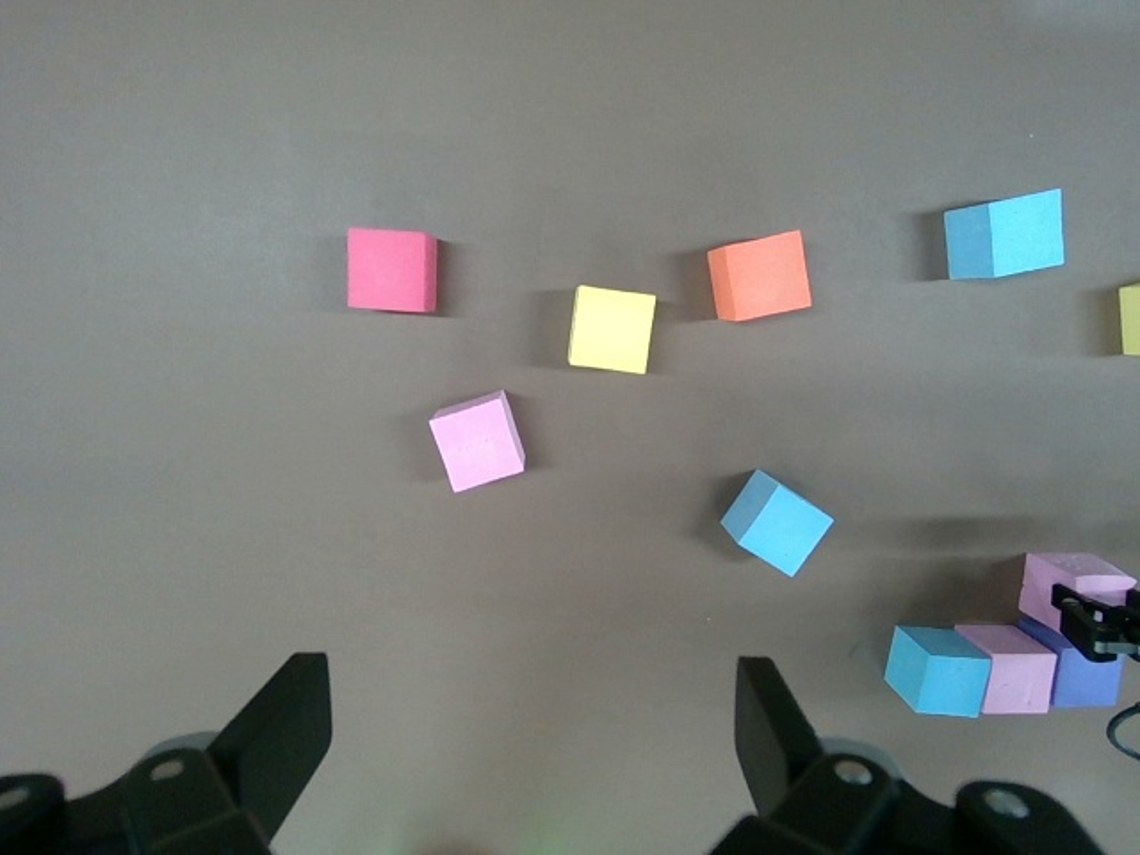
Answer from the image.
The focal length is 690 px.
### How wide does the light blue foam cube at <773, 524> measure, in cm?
7.6 cm

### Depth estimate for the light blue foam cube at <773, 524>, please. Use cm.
58.2 cm

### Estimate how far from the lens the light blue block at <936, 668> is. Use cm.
62.1 cm

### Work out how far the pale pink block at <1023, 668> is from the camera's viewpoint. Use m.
0.625 m

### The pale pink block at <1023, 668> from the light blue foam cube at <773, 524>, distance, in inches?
11.1 in

